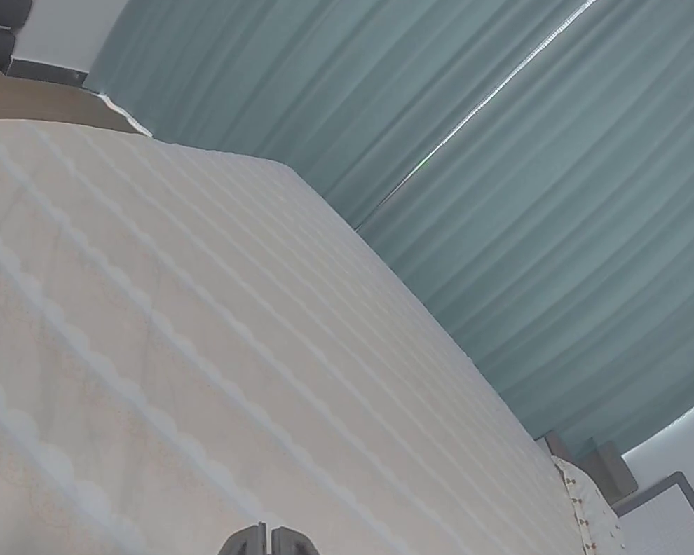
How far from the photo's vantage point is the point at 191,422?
0.233 m

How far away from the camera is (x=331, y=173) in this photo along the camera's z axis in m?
1.523

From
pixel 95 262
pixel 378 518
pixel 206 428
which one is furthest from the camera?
pixel 378 518

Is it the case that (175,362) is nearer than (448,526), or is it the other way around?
(175,362)

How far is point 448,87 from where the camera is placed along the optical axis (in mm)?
1374

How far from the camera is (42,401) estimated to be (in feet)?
0.515

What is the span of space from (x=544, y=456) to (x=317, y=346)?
122.8 cm

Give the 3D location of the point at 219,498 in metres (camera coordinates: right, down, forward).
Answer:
(-0.083, 0.148, 0.204)

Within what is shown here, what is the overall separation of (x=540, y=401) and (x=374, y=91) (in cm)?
151.0

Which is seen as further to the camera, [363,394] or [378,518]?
[363,394]

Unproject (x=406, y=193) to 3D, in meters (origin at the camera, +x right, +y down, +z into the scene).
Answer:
(0.239, -0.335, 1.485)

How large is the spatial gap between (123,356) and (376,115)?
1.436m

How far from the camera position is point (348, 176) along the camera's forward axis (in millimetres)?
1515

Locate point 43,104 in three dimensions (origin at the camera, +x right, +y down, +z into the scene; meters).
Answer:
(-1.273, -0.848, 1.221)

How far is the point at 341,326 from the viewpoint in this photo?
56.8cm

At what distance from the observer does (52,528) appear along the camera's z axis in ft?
0.374

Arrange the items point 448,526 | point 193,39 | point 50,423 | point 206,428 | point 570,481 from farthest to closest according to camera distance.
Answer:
1. point 193,39
2. point 570,481
3. point 448,526
4. point 206,428
5. point 50,423

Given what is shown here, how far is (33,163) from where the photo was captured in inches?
11.65

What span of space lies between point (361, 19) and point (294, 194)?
92.4 cm

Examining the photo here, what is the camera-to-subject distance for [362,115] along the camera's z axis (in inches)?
57.33

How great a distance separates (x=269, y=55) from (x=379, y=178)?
712 mm

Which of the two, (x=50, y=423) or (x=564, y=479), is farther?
(x=564, y=479)

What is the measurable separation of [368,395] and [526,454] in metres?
0.820
